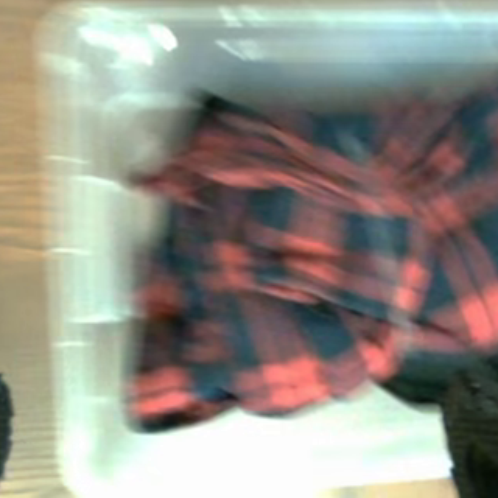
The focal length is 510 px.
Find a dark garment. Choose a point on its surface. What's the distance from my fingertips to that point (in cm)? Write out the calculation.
Where the fingertips would meet: pixel (211, 398), depth: about 9.5 cm
Dark garment: pixel (394, 235), depth: about 30.7 cm
Forward = object depth - fingertip depth = 30.7 - 9.5 = 21.2 cm
Right of the fingertips: about 10.9 cm
Down from the fingertips: about -2.4 cm
Straight-line distance = sqrt(forward^2 + right^2 + down^2) = sqrt(21.2^2 + 10.9^2 + (-2.4)^2) = 24.0 cm
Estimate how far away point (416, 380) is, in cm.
35.1
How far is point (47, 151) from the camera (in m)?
0.410
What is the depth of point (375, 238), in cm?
30.5
